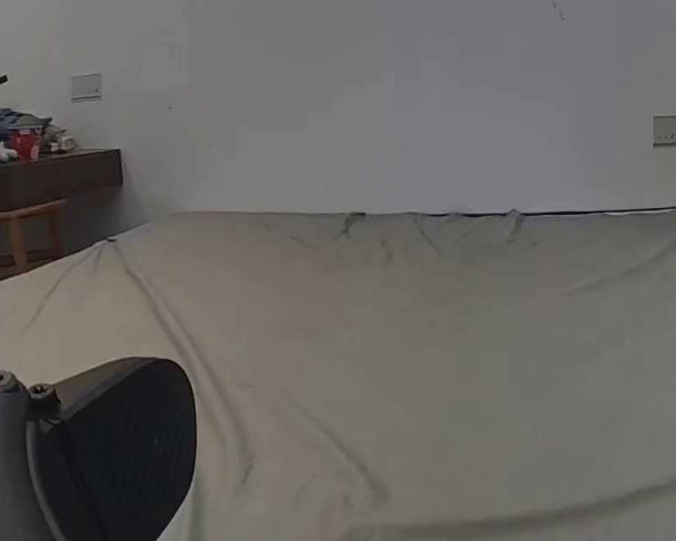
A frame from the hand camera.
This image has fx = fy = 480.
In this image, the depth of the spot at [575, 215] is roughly 1.36 m.
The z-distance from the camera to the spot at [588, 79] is 1.25 m.
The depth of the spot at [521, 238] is 1.19 m.
